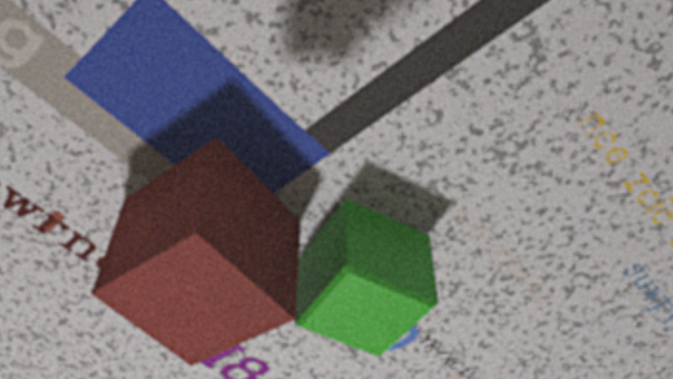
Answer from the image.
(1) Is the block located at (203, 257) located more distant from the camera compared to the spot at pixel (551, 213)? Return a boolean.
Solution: false
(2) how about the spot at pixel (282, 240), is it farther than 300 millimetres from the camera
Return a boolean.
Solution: false
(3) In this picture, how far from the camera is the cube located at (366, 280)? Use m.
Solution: approx. 0.175 metres
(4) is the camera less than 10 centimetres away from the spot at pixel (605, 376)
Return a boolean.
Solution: false
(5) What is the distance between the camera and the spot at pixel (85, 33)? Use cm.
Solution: approx. 16.1 centimetres
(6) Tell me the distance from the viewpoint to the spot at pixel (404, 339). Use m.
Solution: approx. 0.235 metres
